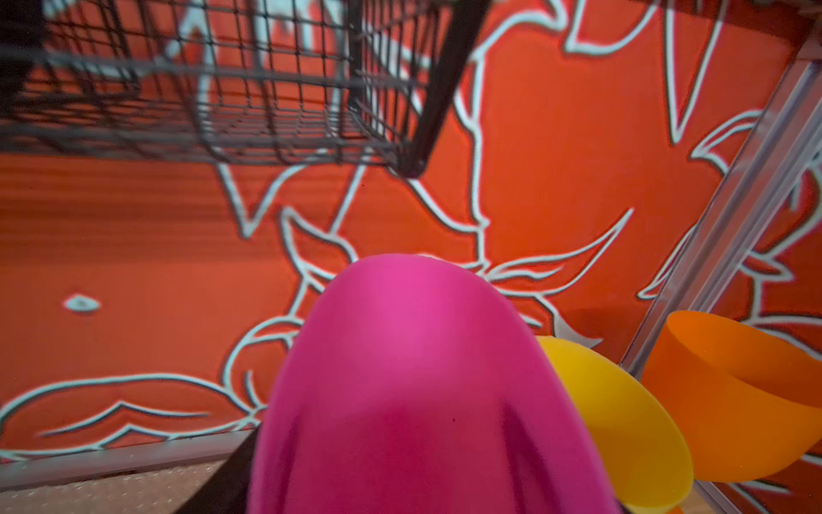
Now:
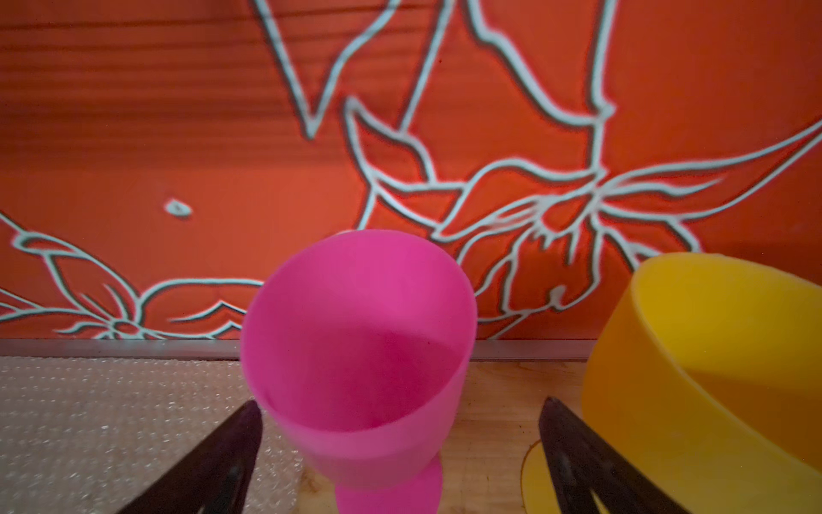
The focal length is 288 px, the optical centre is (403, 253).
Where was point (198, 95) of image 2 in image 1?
[130, 199]
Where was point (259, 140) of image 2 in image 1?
[192, 239]
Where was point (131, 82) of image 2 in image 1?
[50, 183]
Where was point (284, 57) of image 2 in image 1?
[226, 174]
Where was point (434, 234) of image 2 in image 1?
hidden
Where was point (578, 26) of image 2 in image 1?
[459, 170]
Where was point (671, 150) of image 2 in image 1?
[528, 248]
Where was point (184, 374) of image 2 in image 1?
[55, 504]
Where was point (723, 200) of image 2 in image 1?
[566, 281]
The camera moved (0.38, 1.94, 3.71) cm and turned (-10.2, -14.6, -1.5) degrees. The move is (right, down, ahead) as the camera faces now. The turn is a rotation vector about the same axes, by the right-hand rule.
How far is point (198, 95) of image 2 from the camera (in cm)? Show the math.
In image 1: (130, 199)
Lens distortion: small, but non-square pixels can throw off triangulation
Depth by eye ≈ 18.2 cm
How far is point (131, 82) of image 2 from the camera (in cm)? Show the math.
In image 1: (50, 183)
Lens distortion: small, but non-square pixels can throw off triangulation
Depth by eye ≈ 18.0 cm
